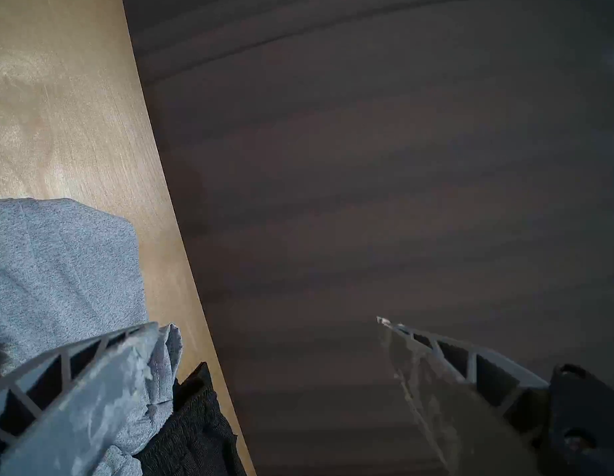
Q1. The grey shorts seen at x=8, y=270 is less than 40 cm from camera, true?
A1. yes

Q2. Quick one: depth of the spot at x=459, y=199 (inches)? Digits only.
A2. 33.8

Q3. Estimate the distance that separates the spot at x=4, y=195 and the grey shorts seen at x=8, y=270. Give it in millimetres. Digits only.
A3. 64

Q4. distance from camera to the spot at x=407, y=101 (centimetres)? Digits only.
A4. 81.1

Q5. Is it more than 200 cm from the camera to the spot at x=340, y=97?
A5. no

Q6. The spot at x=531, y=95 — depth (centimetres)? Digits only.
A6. 77.4

